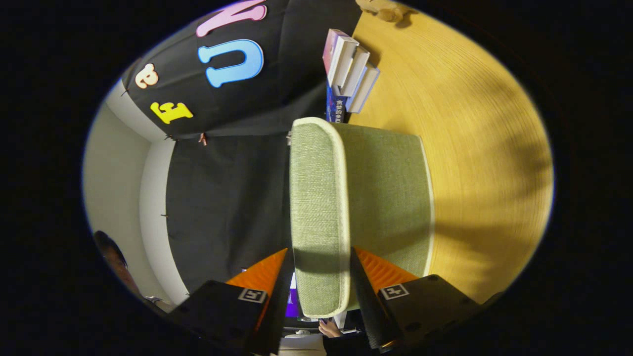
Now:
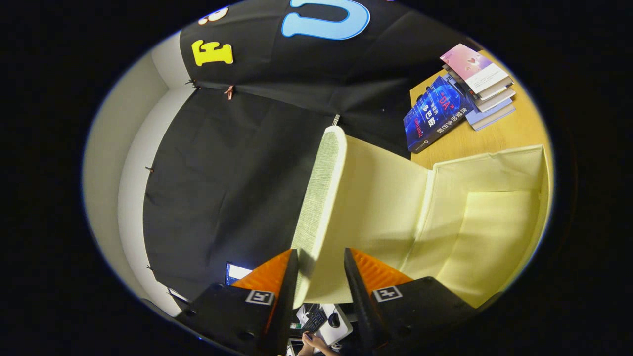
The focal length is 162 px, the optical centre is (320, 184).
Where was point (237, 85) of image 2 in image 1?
[206, 132]
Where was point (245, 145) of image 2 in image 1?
[229, 178]
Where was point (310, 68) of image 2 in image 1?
[251, 104]
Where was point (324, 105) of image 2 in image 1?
[277, 127]
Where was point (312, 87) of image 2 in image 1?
[261, 117]
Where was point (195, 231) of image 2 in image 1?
[214, 252]
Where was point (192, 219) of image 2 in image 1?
[208, 244]
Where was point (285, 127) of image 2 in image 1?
[252, 155]
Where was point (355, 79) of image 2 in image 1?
[287, 100]
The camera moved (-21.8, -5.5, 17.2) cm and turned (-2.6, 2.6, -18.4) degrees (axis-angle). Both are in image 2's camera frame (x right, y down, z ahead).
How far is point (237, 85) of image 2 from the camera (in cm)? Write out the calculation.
Match in image 1: (206, 132)
Lens distortion: too large to triangulate
Depth by eye ≈ 80.3 cm
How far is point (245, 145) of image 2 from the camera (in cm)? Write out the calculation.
Match in image 1: (229, 178)
Lens distortion: too large to triangulate
Depth by eye ≈ 79.5 cm
